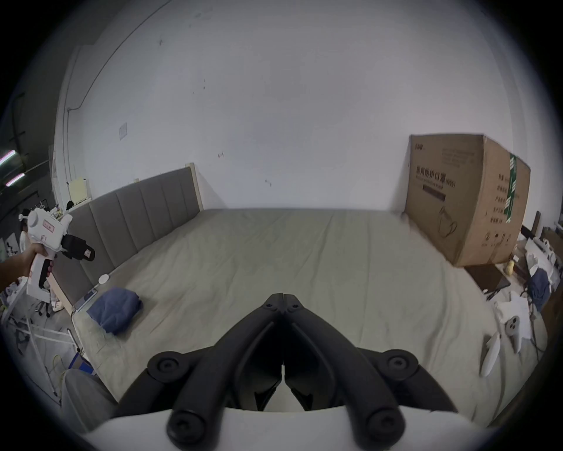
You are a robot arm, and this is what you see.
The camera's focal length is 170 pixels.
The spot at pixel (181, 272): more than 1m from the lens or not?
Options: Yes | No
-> No
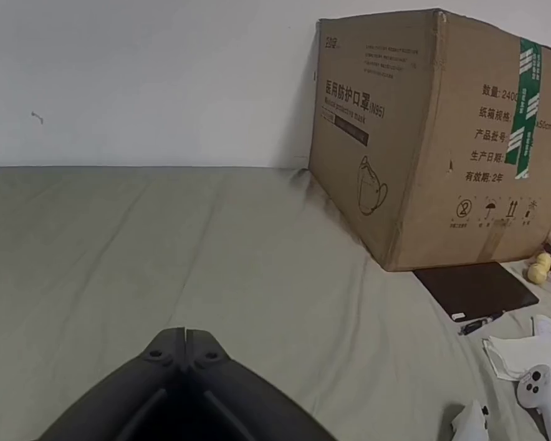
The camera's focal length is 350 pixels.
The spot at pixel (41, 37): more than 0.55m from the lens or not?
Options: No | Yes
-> Yes
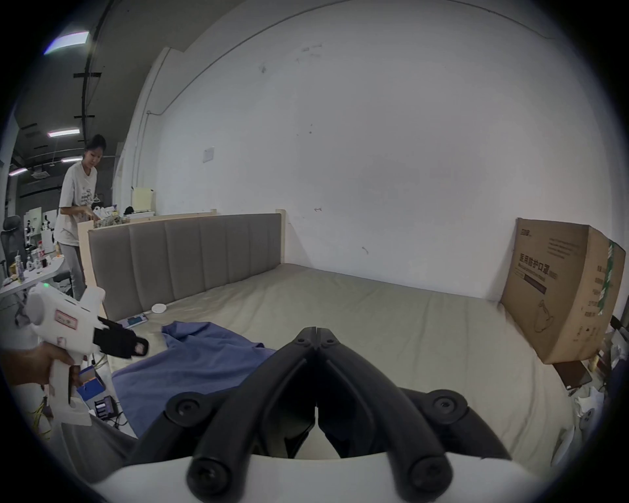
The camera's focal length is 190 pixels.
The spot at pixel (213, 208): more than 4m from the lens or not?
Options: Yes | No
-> No
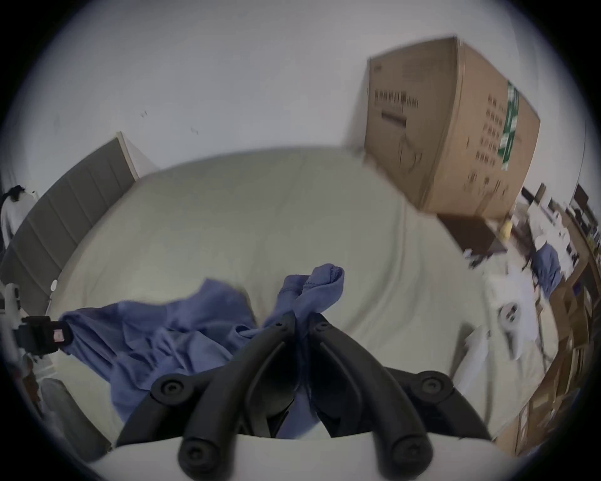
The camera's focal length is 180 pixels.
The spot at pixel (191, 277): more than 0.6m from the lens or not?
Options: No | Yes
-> No
